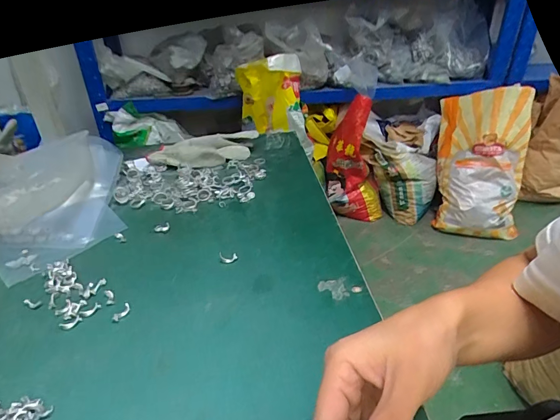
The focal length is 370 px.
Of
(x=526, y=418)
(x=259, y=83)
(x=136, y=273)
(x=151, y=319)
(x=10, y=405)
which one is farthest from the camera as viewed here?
(x=259, y=83)

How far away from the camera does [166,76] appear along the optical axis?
1666mm

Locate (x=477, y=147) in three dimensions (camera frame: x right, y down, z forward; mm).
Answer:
(863, -271, 1620)

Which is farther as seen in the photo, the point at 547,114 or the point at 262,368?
the point at 547,114

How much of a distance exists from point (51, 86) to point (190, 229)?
340 millimetres

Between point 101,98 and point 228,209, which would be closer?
point 228,209

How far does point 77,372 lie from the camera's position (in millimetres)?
325

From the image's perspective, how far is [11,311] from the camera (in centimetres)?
38.6

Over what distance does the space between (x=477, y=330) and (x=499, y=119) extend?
1616mm

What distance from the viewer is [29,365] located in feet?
1.087

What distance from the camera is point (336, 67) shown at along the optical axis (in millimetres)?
1815

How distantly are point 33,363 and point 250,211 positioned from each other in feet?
1.009

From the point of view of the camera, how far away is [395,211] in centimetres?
184.3

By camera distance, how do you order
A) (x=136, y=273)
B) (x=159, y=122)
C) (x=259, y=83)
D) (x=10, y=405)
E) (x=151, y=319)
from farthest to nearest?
(x=159, y=122) > (x=259, y=83) > (x=136, y=273) > (x=151, y=319) > (x=10, y=405)

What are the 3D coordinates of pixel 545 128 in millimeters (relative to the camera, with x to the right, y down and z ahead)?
(1265, -390, 1767)

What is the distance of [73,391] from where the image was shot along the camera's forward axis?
1.015 ft

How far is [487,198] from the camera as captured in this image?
63.85 inches

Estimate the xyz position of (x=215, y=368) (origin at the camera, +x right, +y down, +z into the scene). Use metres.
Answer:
(-0.057, 0.139, 0.325)

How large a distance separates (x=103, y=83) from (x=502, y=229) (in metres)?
1.818

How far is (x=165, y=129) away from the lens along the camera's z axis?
1.669 meters

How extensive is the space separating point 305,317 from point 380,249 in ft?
4.505

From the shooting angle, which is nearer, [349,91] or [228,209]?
[228,209]

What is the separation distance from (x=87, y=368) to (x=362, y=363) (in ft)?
0.830
